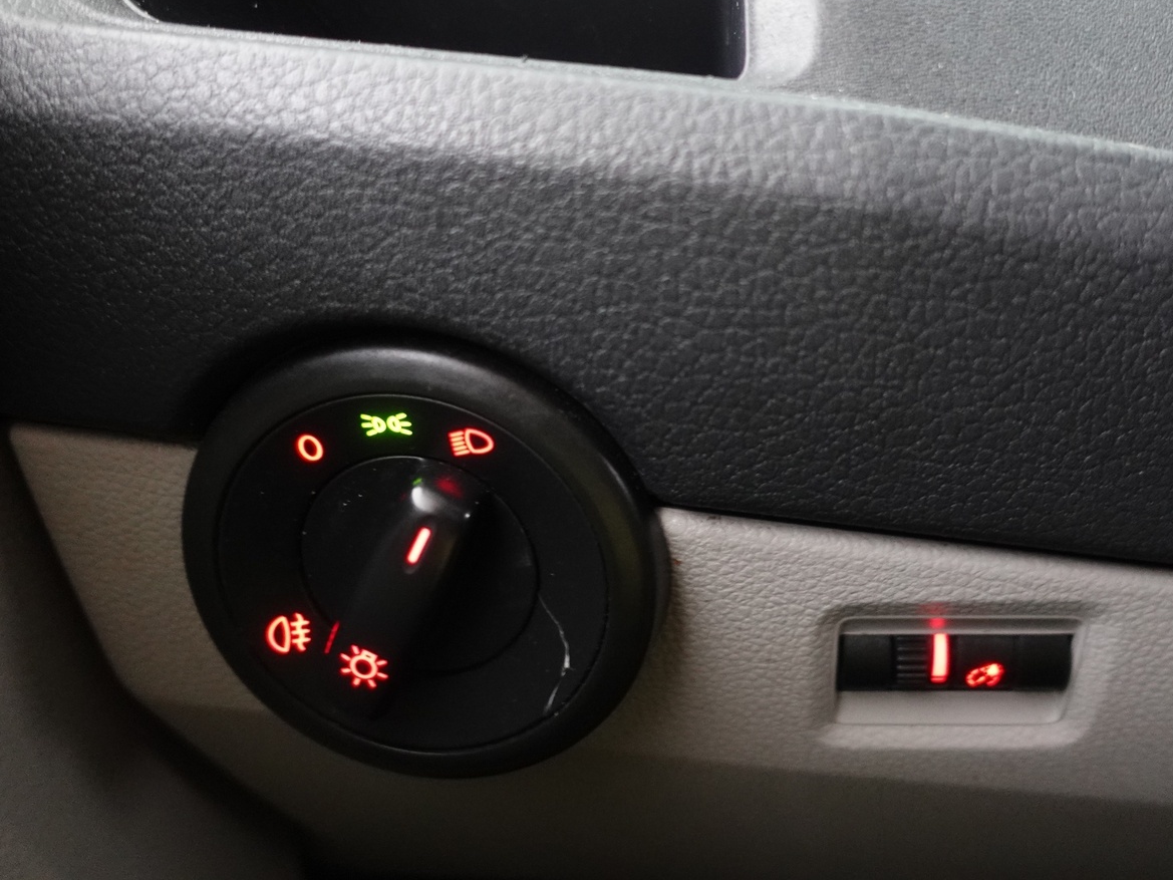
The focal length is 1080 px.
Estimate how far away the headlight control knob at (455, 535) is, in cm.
17.2
